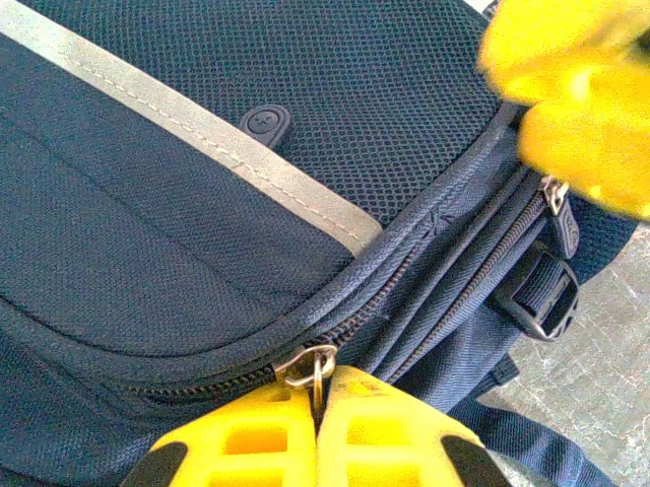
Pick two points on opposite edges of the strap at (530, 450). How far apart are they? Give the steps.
Real size ≈ 2.2 cm
Edges: (523, 464), (543, 426)
Apparent size = √((543 - 523)² + (464 - 426)²) = 43 px
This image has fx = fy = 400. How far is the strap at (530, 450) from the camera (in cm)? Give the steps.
Depth = focal length · real size / apparent size = 400 · 2.2 / 43 = 20.5 cm
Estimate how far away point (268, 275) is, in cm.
9.9
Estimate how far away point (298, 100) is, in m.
0.122
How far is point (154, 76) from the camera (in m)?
0.124
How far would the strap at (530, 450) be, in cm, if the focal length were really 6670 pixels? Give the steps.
Depth = focal length · real size / apparent size = 6670 · 2.2 / 43 = 341.3 cm
